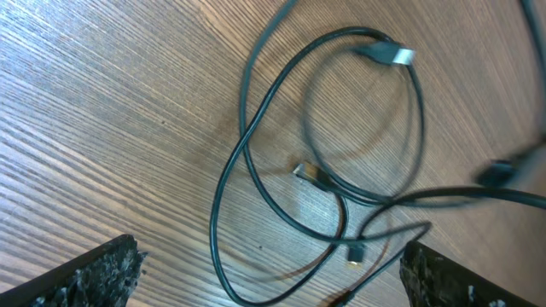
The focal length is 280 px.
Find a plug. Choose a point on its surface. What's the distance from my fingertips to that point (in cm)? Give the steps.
Where the fingertips would meet: pixel (270, 252), depth ≈ 9.5 cm
Plug: pixel (386, 52), depth ≈ 26.4 cm
Ahead = object depth − fingertip depth = 26.4 − 9.5 = 16.9 cm
Right of the fingertips ≈ 10.9 cm
Down from the fingertips ≈ -13.1 cm
Total distance = √(ahead² + right² + down²) = √(16.9² + 10.9² + (-13.1)²) = 24.0 cm
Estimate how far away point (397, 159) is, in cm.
31.7
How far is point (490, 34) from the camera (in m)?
0.334
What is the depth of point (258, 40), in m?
0.215
